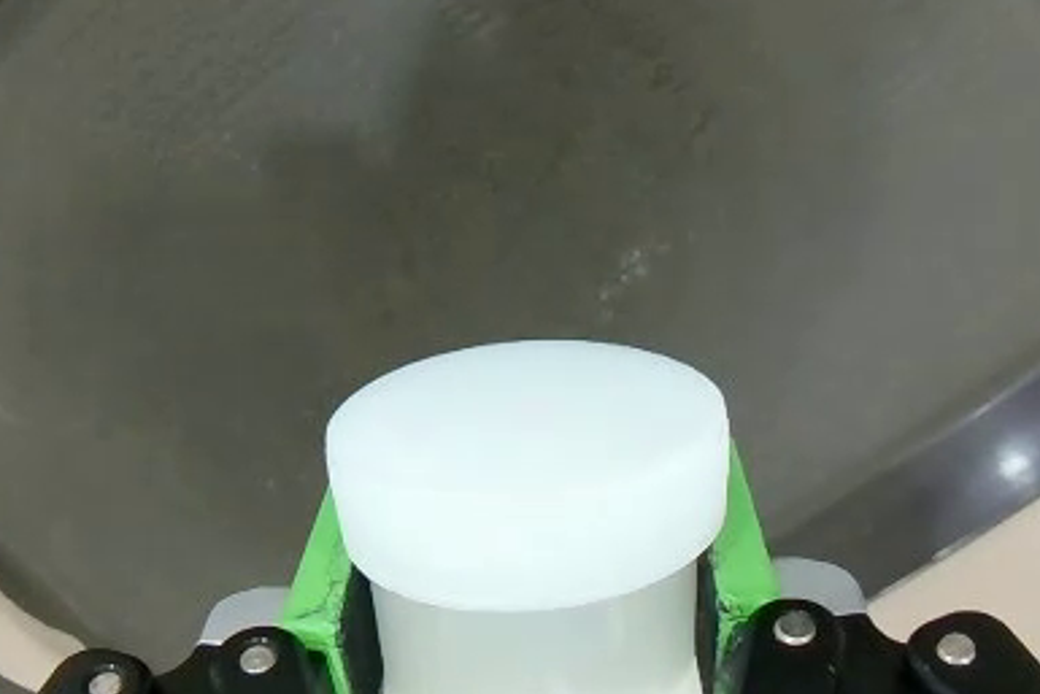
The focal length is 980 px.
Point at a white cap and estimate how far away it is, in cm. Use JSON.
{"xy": [541, 471], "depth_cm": 10.9}
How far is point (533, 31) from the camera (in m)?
0.221
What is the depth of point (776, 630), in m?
0.101
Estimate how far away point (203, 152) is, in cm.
23.5
